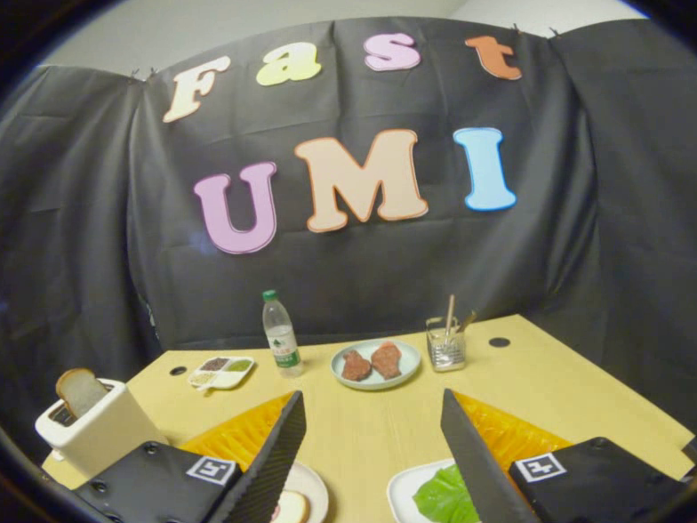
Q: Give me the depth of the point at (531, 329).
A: Approx. 27.0 in.
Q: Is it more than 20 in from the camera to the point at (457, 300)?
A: Yes.
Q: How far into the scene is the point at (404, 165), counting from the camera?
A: Approx. 33.1 in.
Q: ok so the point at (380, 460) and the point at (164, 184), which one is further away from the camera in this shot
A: The point at (164, 184).
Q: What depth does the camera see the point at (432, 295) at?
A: Approx. 35.1 in.
